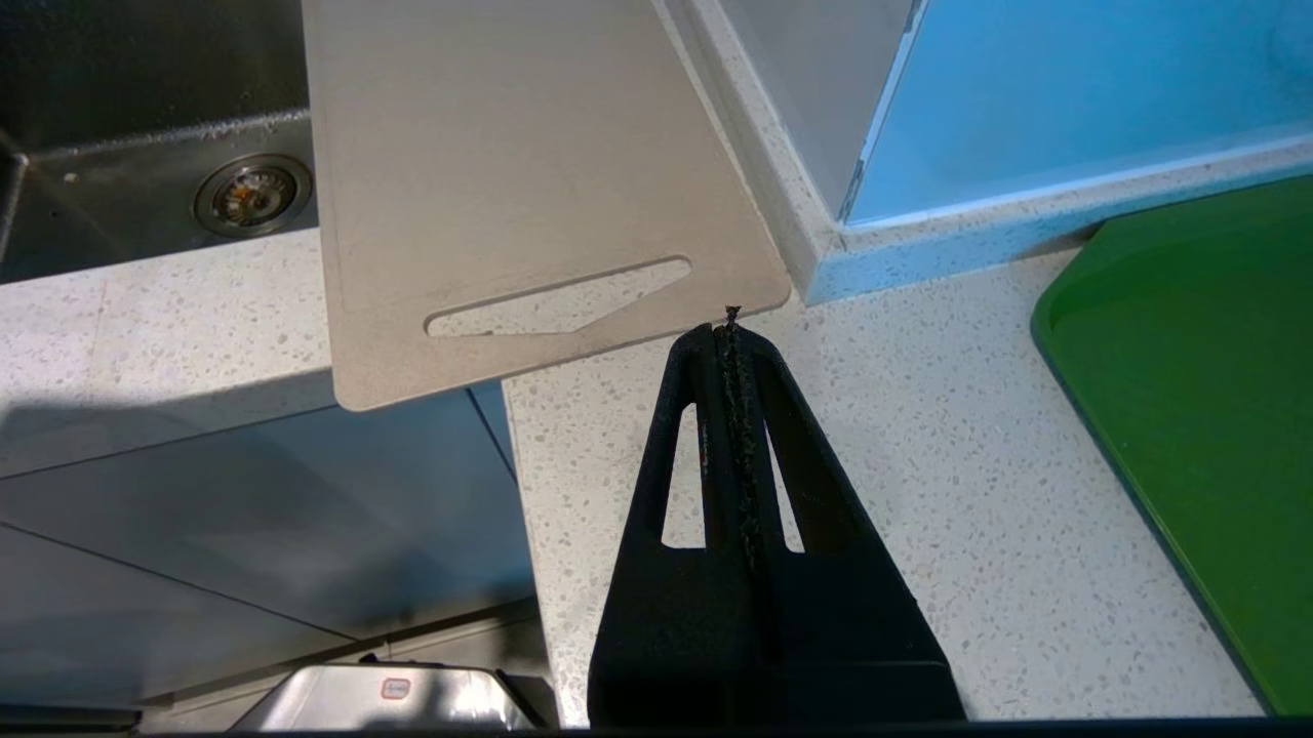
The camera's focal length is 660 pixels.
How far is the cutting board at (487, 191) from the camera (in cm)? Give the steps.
True size ≈ 26.9 cm
Edges: (320, 206), (741, 170)
Apparent size = √((741 − 320)² + (206 − 170)²) = 423 px
Depth = focal length × true size ÷ apparent size = 660 × 26.9 ÷ 423 = 42.0 cm
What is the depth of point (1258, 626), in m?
0.29
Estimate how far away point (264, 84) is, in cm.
75.4
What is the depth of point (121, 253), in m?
0.68
